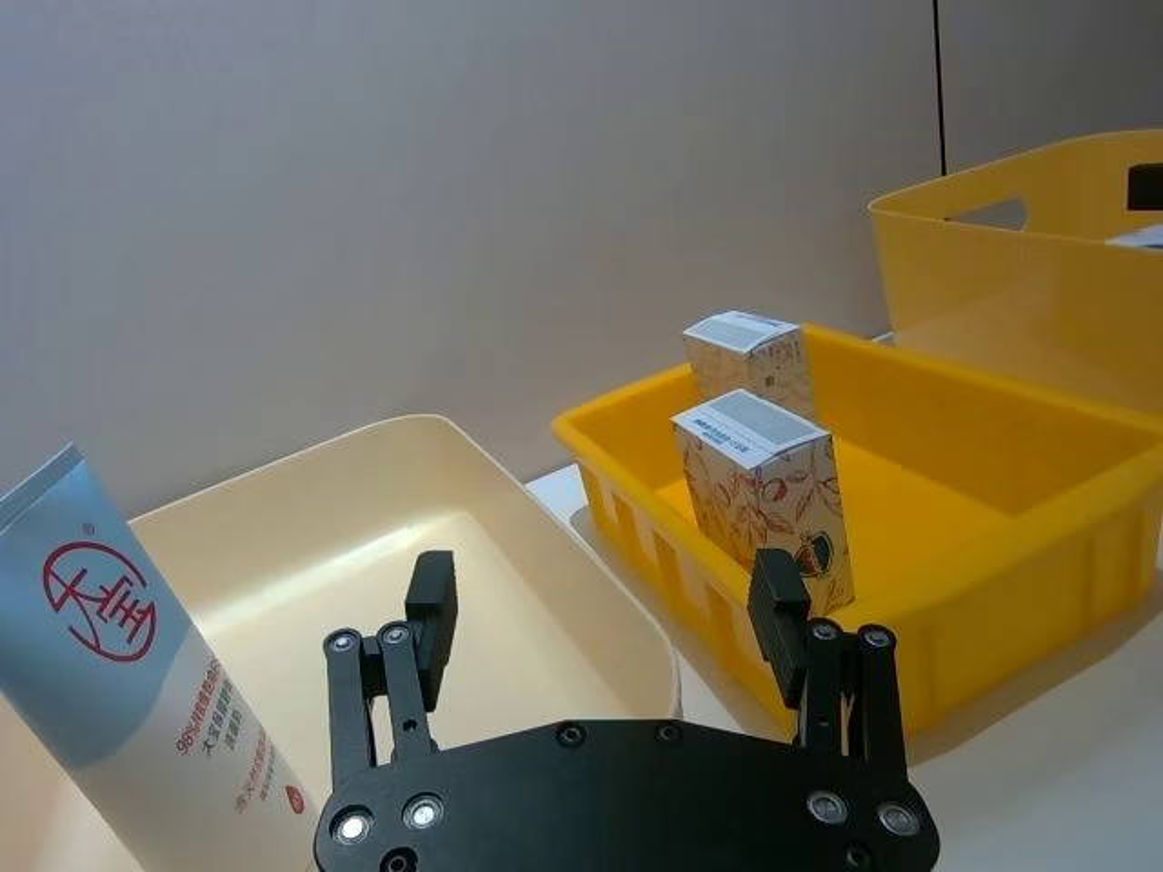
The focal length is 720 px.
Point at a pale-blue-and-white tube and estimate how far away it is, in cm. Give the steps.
Location: (111, 673)
Endpoints: (48, 750), (206, 644)
Span in the image = √((206 - 48)² + (750 - 644)²) = 190 px
True span ≈ 5.3 cm
Depth = focal length · true span / span in the image = 720 · 5.3 / 190 = 20.1 cm
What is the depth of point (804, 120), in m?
0.509
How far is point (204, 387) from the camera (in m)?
0.425
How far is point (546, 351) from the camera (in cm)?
49.5
